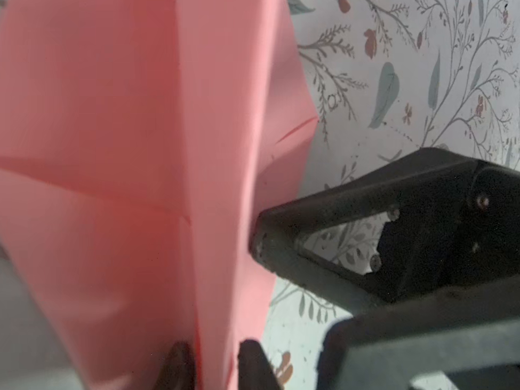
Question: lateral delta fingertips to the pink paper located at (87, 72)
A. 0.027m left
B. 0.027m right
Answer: A.

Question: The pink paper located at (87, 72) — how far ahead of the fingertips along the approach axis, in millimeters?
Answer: 14mm.

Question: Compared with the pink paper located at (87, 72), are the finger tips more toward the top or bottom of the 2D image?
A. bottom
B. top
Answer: A.

